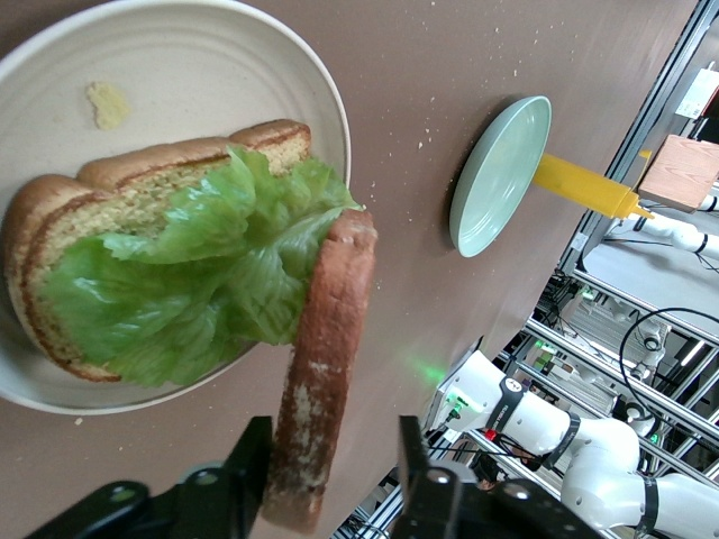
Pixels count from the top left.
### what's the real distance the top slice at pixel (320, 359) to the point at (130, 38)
about 135 mm

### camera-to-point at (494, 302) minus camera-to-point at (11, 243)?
about 815 mm

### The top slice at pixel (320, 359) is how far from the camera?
about 136 mm

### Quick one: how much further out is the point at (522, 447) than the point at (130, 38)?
about 817 mm

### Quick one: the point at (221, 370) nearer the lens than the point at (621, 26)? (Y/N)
Y

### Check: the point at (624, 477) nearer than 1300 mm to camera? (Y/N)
Y

